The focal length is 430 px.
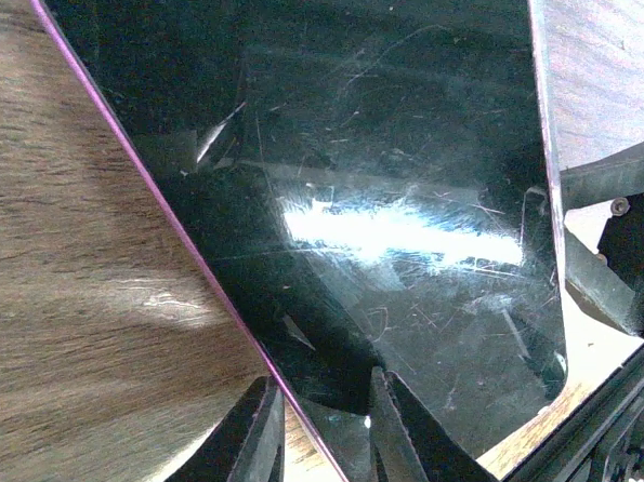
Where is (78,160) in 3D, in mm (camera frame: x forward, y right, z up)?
(69, -40, 13)

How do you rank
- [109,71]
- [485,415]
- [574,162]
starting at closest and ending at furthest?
[109,71], [485,415], [574,162]

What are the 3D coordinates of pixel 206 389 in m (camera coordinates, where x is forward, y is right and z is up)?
(0.092, -0.025, -0.032)

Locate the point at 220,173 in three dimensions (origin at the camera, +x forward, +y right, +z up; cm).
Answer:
(7.3, -1.7, 1.2)

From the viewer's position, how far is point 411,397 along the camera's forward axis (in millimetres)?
77

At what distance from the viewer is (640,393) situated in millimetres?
371

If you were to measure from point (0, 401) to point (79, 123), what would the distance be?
0.046 m

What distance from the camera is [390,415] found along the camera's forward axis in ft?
0.233

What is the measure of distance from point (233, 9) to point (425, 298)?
0.072 m

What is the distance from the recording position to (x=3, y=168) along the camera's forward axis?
0.062m

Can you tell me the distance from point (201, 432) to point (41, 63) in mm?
77

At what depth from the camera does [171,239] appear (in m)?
0.081

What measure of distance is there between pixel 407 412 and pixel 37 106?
0.076 meters

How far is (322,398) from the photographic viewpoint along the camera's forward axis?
0.301ft

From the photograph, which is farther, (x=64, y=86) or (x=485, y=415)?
(x=485, y=415)

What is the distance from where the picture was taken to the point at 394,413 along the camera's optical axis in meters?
0.071

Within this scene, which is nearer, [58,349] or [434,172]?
[58,349]

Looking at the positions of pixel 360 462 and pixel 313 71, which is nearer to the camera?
pixel 313 71

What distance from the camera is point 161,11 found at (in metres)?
0.062

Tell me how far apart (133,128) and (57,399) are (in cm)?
4.9

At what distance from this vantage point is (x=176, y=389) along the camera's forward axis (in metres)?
0.087

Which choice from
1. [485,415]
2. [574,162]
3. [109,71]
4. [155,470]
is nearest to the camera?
[109,71]
